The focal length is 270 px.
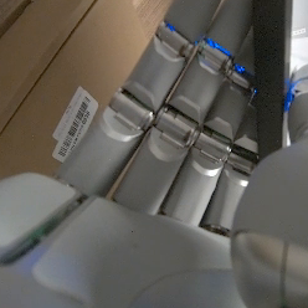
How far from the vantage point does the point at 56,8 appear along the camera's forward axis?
0.273m

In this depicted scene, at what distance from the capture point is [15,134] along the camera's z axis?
234 mm

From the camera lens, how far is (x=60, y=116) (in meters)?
0.263

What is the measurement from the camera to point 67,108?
26.8 cm

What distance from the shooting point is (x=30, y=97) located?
0.239 m

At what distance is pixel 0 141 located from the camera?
22.6 cm

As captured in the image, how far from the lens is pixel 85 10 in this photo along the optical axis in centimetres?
26.8

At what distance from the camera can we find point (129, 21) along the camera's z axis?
32.1cm

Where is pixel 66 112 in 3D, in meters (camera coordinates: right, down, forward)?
(-0.074, -0.035, 0.268)

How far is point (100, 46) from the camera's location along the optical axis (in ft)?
0.950
